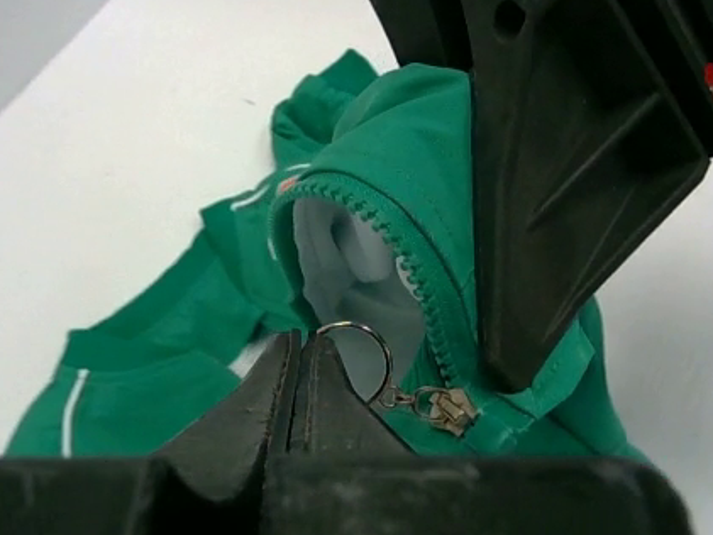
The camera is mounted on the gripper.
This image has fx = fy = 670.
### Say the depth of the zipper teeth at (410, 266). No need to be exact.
About 14 centimeters

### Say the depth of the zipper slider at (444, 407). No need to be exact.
About 15 centimeters

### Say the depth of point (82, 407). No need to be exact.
About 43 centimeters

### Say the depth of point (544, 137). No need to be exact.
About 15 centimeters

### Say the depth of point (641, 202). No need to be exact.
About 16 centimeters

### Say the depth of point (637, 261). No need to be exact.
About 47 centimeters

